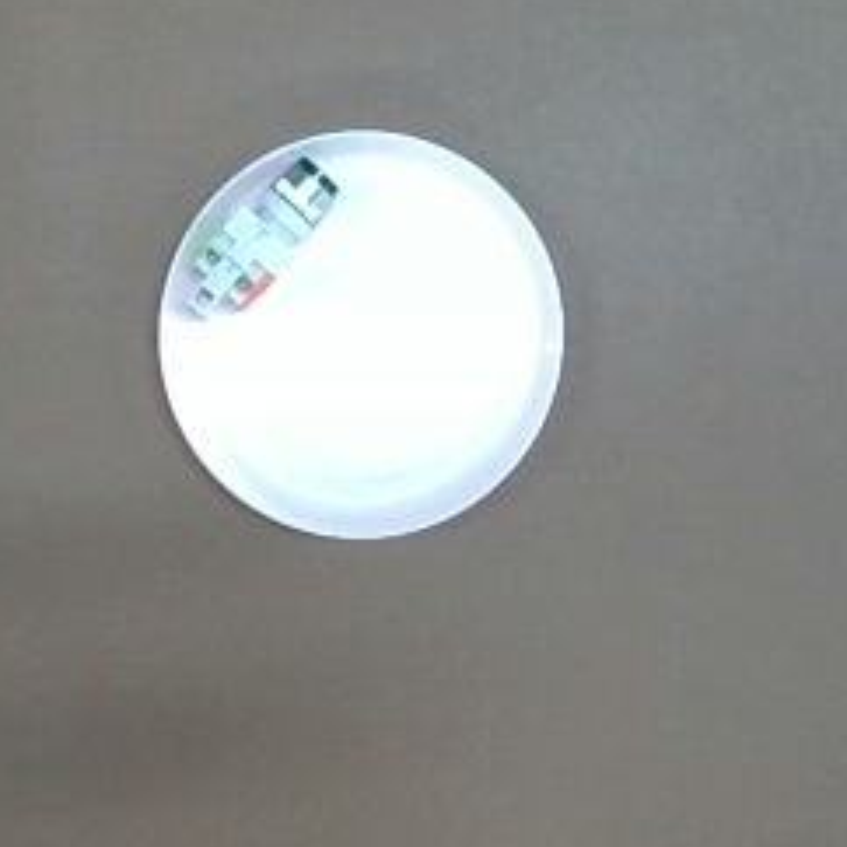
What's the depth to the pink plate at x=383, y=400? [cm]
~63.3 cm
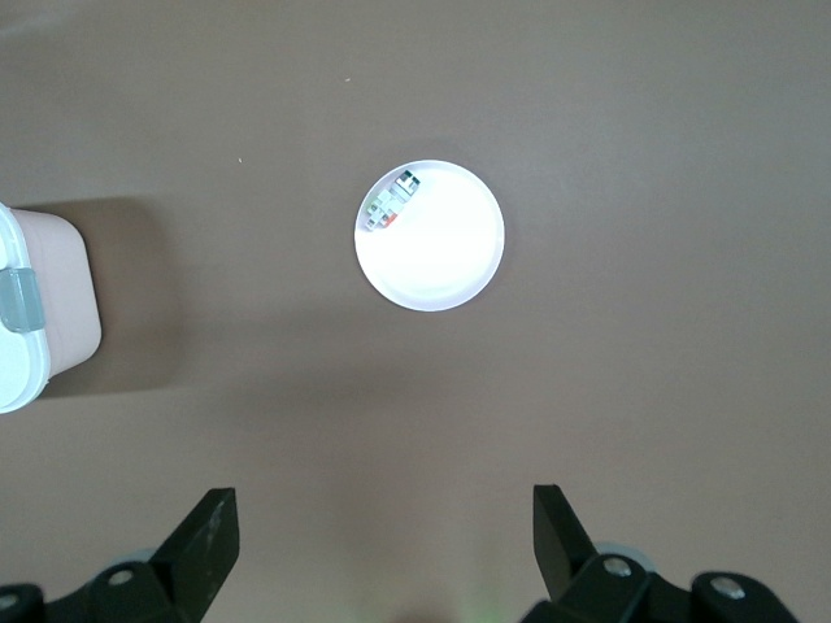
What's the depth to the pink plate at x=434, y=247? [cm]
~63.2 cm
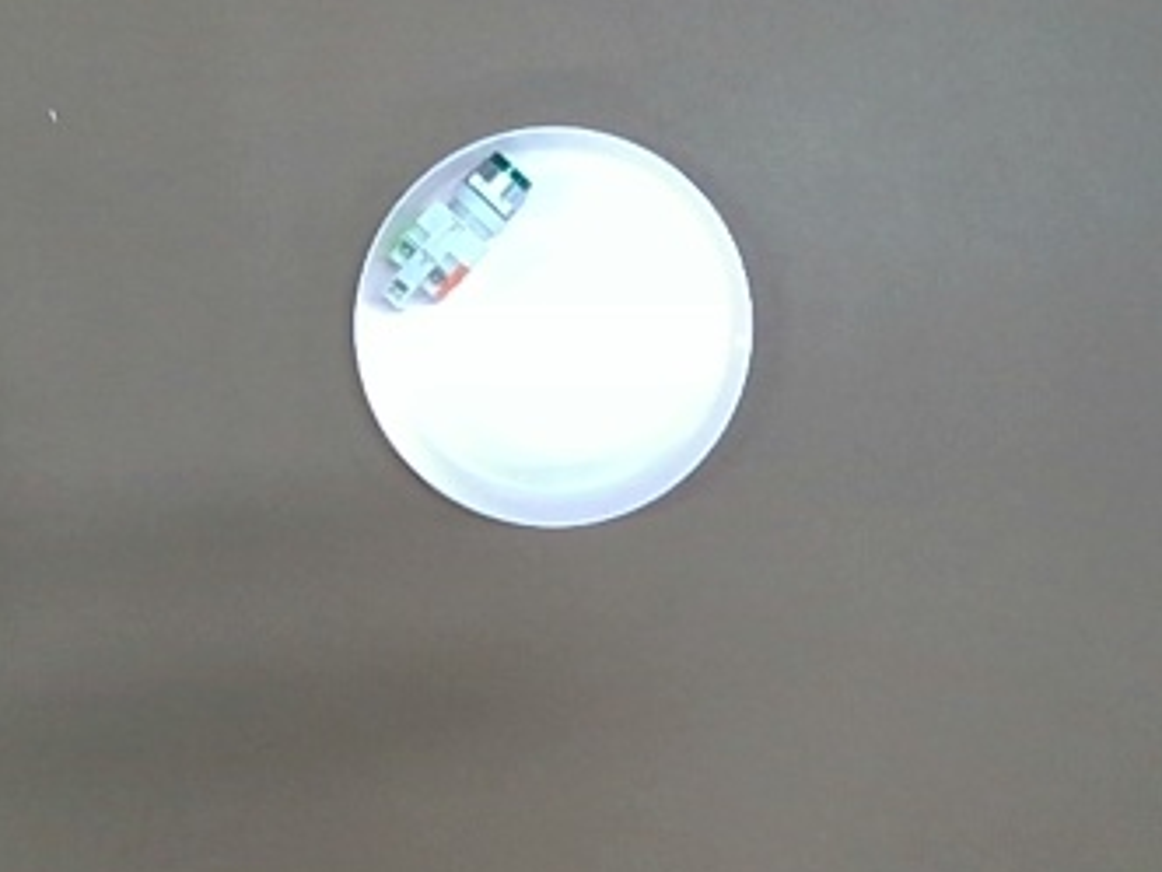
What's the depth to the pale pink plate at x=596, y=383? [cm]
~64.2 cm
